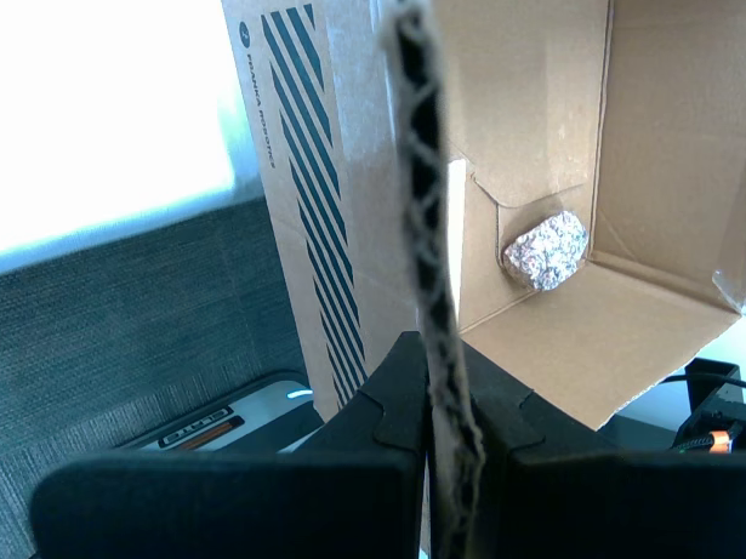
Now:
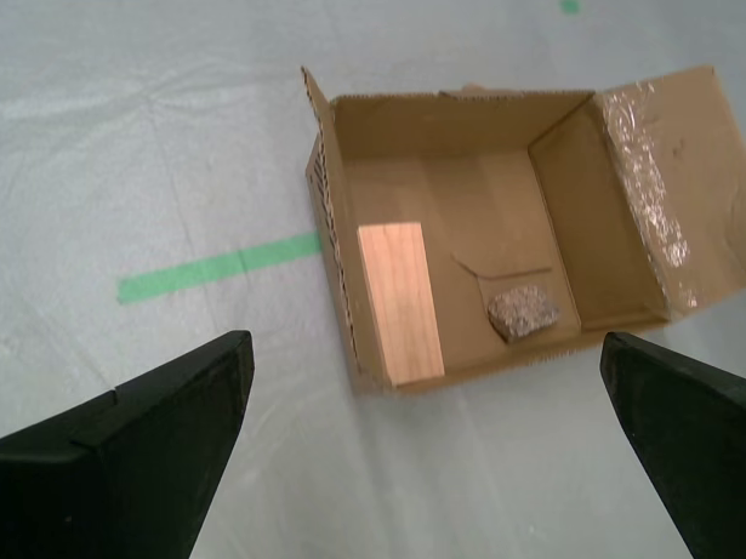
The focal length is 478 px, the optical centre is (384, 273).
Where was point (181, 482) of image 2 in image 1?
on the gripper
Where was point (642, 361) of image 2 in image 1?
on the gripper
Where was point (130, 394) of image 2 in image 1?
on the gripper
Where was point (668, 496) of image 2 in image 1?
on the gripper
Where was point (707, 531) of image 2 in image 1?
on the gripper
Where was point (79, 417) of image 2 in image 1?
on the gripper
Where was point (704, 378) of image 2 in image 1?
on the gripper
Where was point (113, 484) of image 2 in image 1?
on the gripper
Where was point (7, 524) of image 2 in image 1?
on the gripper
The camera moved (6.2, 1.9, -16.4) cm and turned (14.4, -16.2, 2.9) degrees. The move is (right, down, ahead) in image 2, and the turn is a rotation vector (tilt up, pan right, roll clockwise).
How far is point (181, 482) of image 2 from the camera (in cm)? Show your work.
In image 1: it moves with the camera, so can't triangulate
Estimated depth: about 7.5 cm
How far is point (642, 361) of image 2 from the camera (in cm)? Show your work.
In image 1: it moves with the camera, so can't triangulate
Estimated depth: about 9.1 cm
